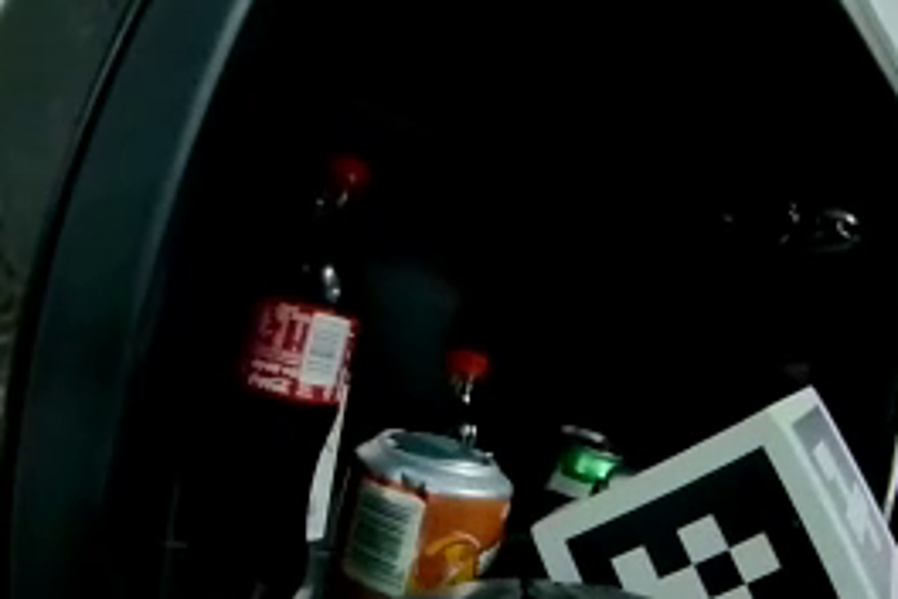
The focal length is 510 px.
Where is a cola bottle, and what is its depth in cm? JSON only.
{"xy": [290, 376], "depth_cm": 22.8}
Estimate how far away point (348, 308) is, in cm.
25.6
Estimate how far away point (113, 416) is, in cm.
6.2
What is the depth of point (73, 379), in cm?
5.8
